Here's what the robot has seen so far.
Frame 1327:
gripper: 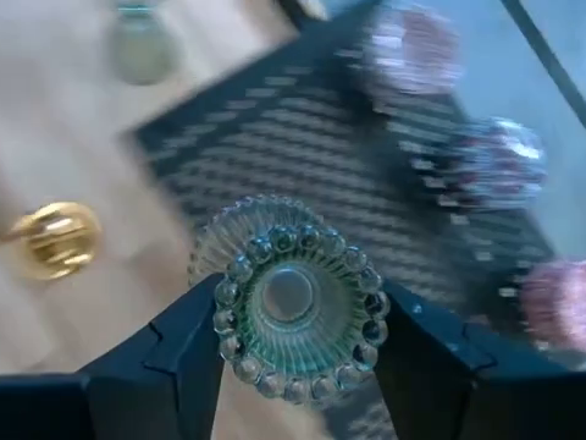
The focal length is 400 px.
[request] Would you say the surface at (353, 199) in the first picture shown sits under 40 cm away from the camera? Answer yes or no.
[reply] Yes
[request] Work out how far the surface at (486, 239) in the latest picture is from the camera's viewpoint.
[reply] ~30.1 cm
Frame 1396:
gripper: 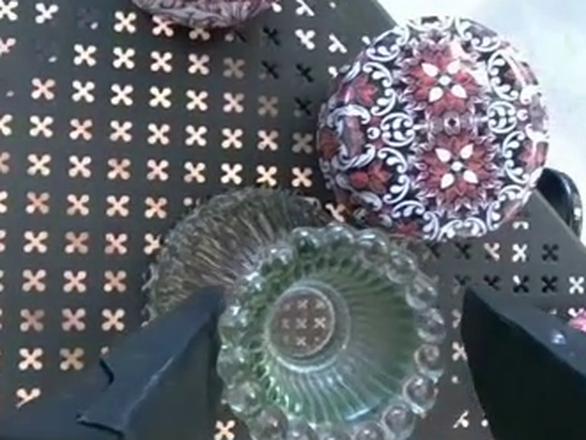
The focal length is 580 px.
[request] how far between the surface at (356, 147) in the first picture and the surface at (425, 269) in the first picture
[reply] ~9.8 cm
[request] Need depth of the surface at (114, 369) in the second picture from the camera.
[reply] ~7.1 cm
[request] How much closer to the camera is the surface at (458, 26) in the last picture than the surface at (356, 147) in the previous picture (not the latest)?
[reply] 12.4 cm
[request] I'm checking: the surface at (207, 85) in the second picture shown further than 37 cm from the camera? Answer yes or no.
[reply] No
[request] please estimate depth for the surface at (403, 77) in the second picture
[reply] ~15.0 cm
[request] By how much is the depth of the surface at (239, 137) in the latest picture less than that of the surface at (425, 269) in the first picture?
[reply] 10.5 cm
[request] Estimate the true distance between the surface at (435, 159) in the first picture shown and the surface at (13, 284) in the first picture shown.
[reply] ~36.8 cm
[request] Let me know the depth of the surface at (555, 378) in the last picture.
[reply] ~7.6 cm
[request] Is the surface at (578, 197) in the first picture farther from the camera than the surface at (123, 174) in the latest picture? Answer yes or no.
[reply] Yes
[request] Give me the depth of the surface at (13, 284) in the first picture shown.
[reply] ~33.1 cm
